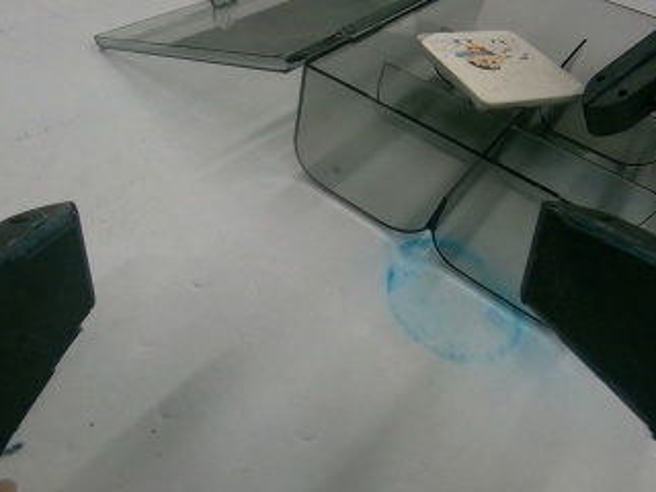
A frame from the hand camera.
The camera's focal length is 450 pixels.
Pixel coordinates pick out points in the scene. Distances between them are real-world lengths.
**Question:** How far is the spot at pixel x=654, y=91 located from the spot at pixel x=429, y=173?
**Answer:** 4.3 inches

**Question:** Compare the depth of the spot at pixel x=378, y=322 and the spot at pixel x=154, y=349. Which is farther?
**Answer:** The spot at pixel x=378, y=322

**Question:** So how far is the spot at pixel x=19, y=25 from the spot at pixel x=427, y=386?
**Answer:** 9.9 inches

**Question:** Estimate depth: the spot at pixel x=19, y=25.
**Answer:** 8.3 inches

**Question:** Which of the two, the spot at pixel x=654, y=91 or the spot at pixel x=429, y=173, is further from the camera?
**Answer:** The spot at pixel x=654, y=91

